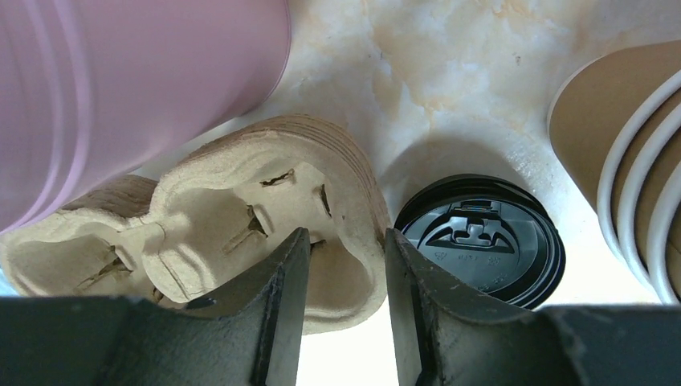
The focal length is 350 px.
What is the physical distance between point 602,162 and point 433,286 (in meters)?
0.07

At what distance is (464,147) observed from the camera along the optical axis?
0.20 meters

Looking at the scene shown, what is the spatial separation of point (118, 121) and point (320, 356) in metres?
0.26

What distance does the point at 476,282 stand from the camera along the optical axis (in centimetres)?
21.2

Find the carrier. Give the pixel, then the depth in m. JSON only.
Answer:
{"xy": [353, 213], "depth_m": 0.145}

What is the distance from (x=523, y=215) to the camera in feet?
0.60

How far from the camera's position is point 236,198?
19.0 cm

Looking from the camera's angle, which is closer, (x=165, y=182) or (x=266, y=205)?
(x=165, y=182)

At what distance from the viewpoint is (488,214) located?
0.19 meters

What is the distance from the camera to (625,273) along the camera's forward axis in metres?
0.22

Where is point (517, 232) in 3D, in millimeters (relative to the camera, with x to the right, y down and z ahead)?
(94, 22, 189)

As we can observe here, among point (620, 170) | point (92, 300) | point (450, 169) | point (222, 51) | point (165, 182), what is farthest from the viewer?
point (450, 169)

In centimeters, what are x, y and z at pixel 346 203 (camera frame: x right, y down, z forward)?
(0.0, 0.4, 14.4)

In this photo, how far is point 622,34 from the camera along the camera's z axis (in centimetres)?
16.5

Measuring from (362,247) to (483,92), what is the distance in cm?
10.9

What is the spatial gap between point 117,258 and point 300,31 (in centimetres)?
19.0

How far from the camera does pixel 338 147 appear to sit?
0.14 meters

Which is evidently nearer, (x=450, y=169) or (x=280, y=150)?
(x=280, y=150)
